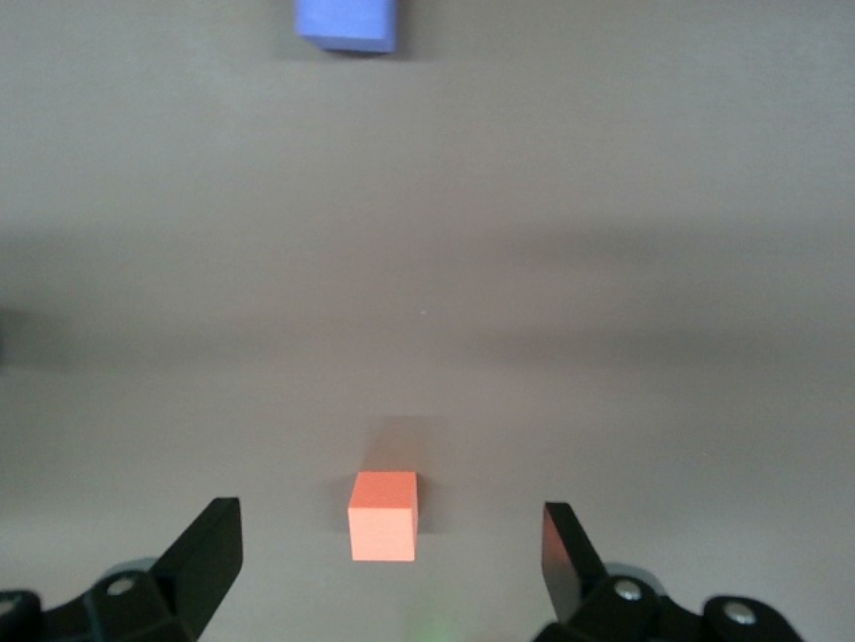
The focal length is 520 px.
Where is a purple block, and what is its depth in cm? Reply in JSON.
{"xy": [345, 23], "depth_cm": 35.1}
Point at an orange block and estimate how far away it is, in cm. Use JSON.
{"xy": [384, 516], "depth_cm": 49.0}
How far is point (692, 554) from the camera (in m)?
0.568
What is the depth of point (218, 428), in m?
0.525
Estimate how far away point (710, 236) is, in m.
0.446
